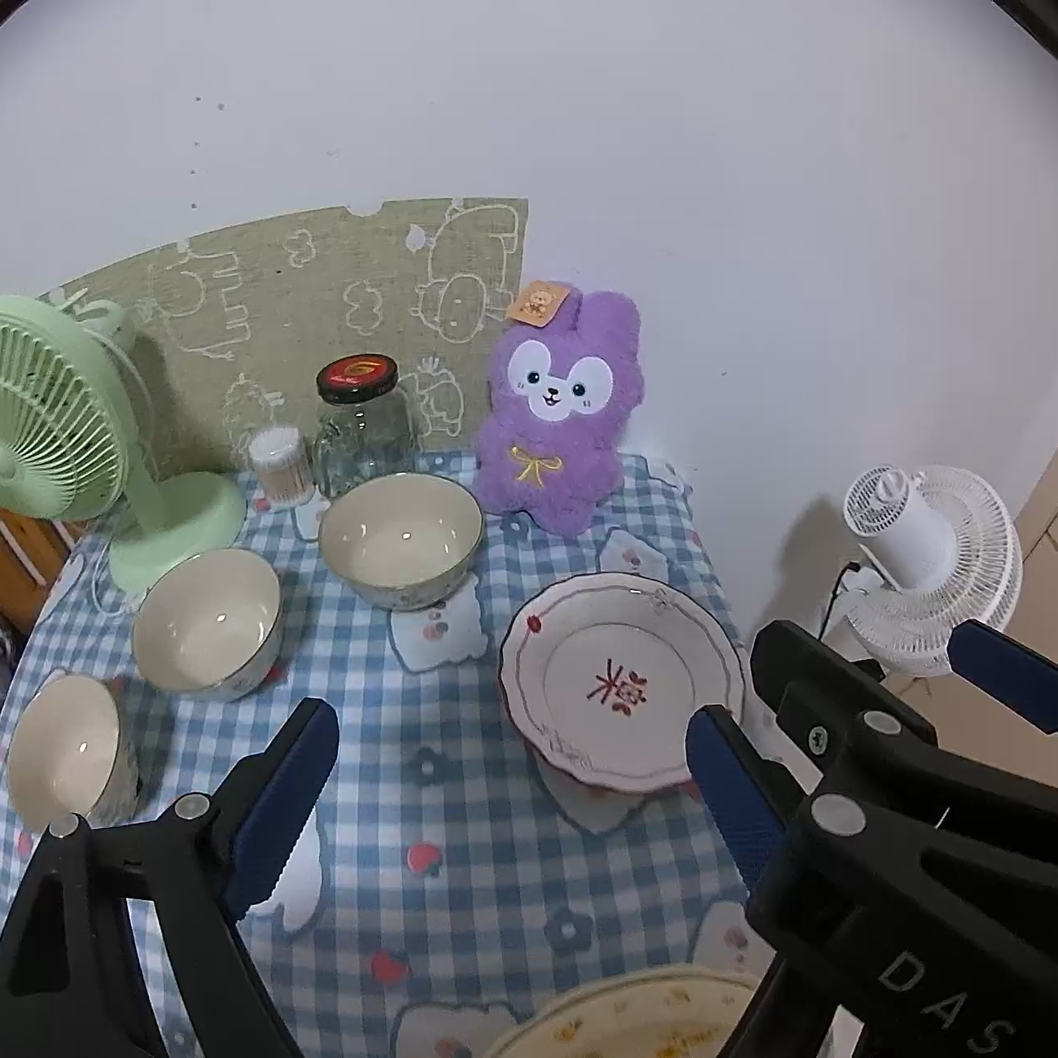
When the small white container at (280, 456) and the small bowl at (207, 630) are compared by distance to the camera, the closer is the small bowl.
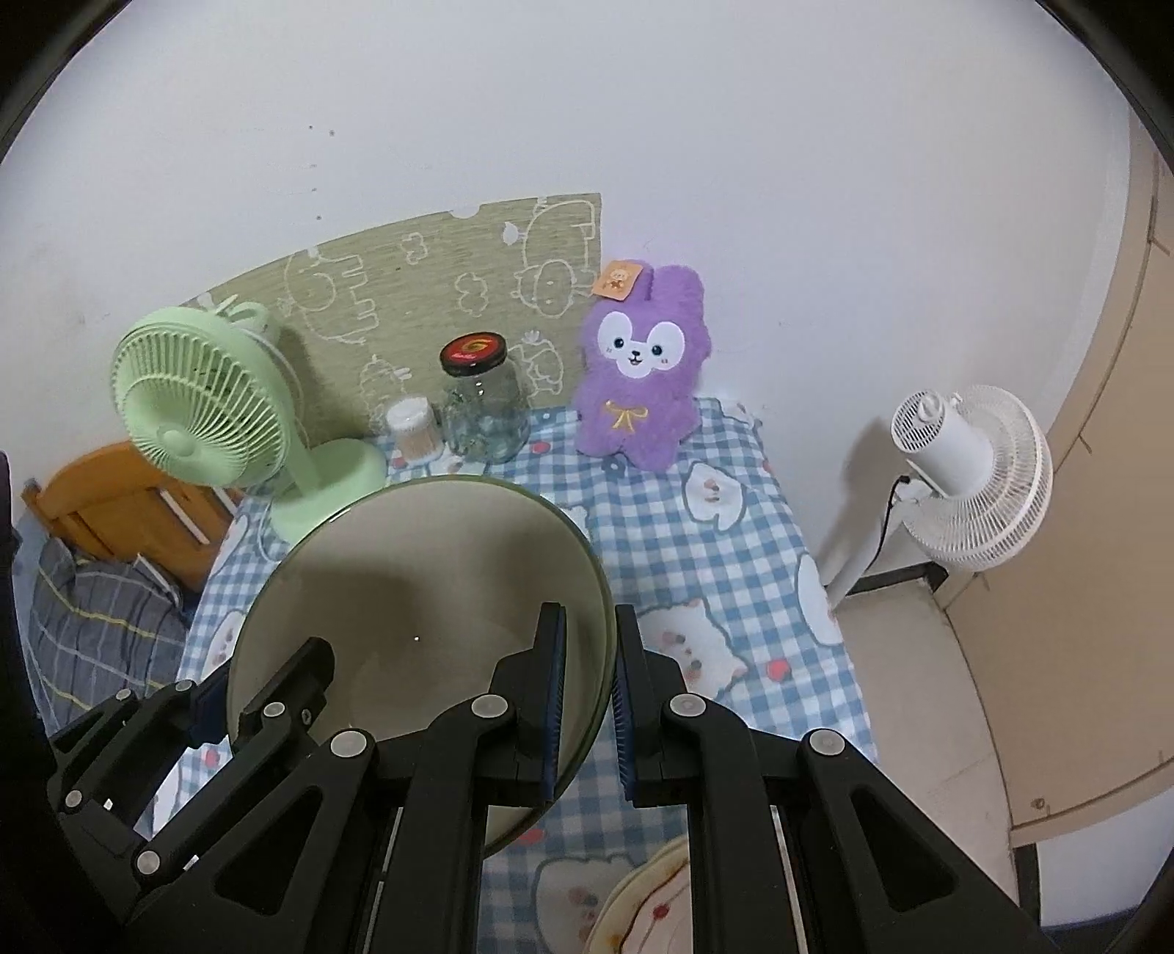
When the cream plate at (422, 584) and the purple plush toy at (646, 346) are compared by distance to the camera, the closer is the cream plate.
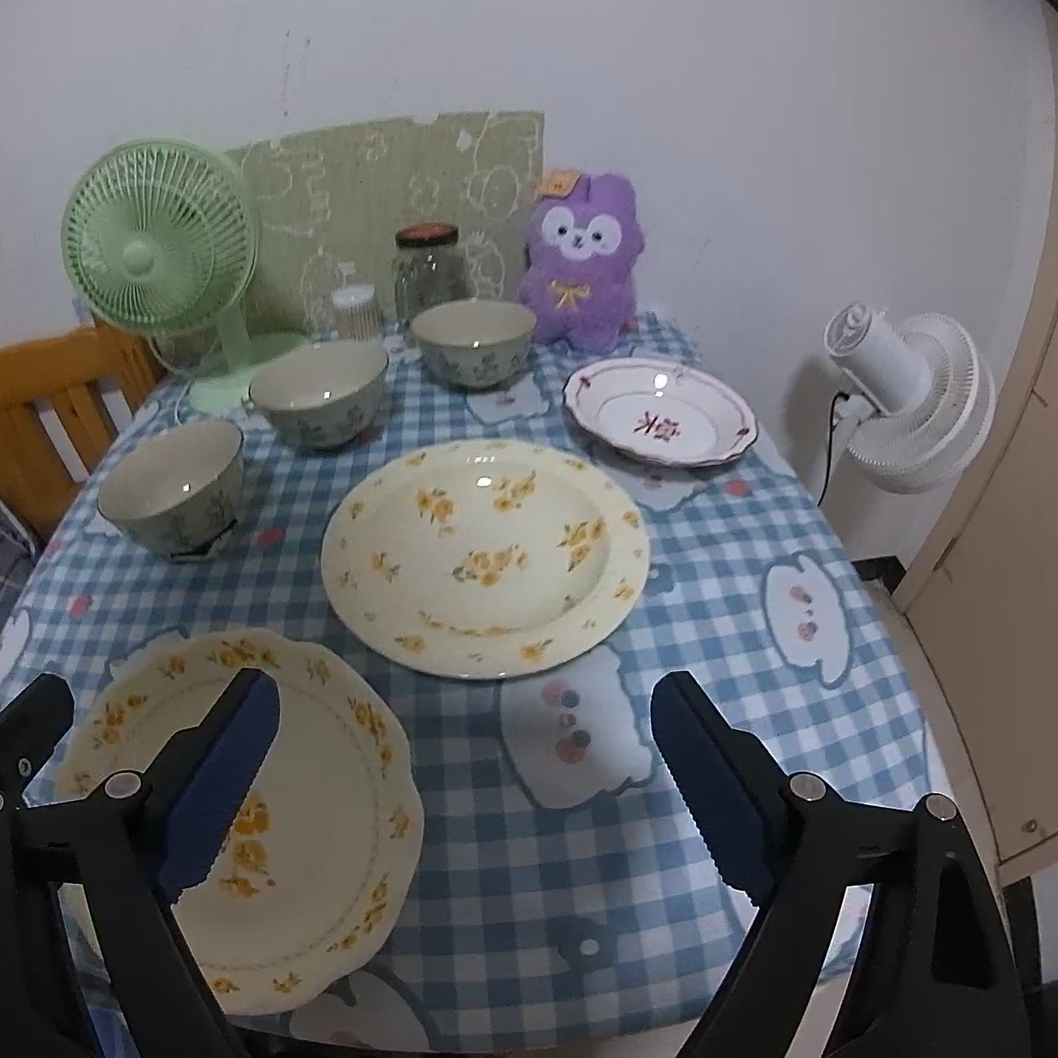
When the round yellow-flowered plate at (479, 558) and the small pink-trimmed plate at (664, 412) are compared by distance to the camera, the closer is the round yellow-flowered plate.
